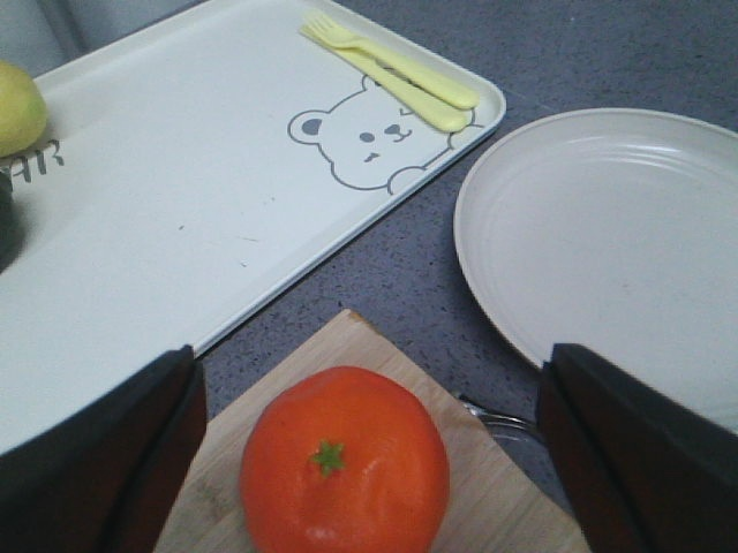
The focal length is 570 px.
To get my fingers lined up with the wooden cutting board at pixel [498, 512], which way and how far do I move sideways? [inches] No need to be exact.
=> right 2 inches
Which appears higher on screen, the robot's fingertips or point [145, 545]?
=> the robot's fingertips
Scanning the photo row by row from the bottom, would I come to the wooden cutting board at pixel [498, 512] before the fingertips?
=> yes
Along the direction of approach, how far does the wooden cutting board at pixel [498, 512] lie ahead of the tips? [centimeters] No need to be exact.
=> 7 centimeters
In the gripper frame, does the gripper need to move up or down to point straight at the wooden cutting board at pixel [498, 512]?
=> down
